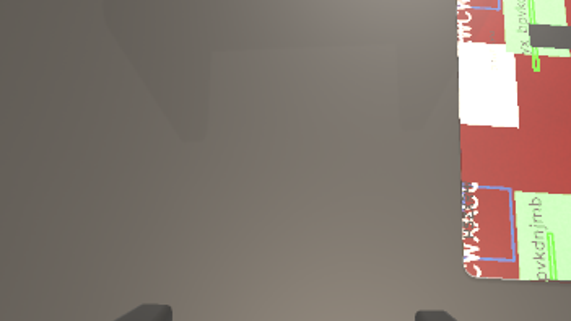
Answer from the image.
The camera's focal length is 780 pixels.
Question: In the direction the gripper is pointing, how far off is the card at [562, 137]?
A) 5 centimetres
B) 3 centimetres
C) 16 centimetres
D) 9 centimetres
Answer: A

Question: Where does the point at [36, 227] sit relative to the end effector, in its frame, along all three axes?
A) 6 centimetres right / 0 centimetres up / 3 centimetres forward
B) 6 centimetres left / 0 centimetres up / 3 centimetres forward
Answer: B

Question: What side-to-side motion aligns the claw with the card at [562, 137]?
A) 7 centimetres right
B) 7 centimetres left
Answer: A

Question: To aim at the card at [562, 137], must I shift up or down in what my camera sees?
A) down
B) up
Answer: B

